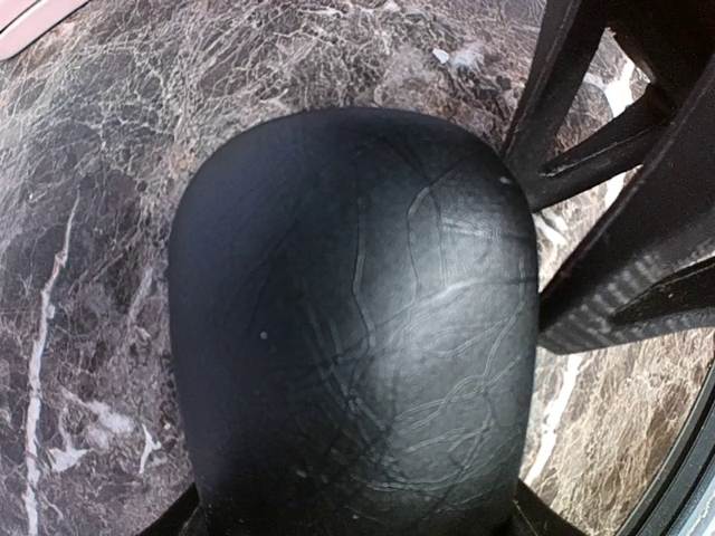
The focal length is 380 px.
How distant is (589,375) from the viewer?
0.109m

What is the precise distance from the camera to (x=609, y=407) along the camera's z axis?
11.0cm

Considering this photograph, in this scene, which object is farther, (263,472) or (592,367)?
(592,367)

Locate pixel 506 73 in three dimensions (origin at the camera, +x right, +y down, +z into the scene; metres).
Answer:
(0.054, -0.066, 0.110)

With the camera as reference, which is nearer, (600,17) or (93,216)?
(600,17)

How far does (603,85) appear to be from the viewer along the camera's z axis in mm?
114

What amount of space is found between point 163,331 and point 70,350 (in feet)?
0.115

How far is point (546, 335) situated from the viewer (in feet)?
0.224

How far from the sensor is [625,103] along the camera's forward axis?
11.4 cm

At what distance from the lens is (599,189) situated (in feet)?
0.365

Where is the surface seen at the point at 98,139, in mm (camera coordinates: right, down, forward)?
(-79, -41, 99)

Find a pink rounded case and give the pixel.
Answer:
(22, 20)

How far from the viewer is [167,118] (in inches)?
3.98

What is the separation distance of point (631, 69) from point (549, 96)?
0.304 ft

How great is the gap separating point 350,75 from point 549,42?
0.193ft

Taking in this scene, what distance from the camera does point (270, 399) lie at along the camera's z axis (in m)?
0.049

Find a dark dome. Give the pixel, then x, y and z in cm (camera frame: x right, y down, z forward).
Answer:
(358, 335), at (0.1, 0.9, 5.0)

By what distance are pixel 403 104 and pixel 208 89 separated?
59mm
